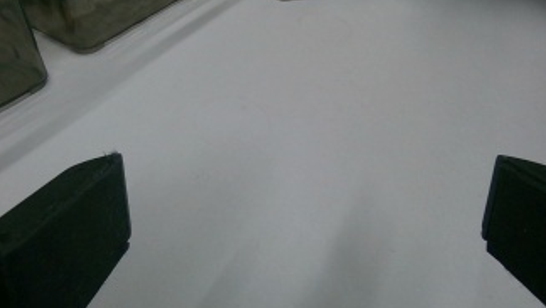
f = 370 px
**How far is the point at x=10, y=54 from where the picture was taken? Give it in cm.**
16.5

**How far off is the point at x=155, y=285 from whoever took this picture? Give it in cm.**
13.6

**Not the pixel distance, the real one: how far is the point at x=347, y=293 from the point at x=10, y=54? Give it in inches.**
7.1

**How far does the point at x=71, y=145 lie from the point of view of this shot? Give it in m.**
0.170

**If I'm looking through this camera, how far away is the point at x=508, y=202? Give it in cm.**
8.1

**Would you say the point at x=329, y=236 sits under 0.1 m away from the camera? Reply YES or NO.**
NO

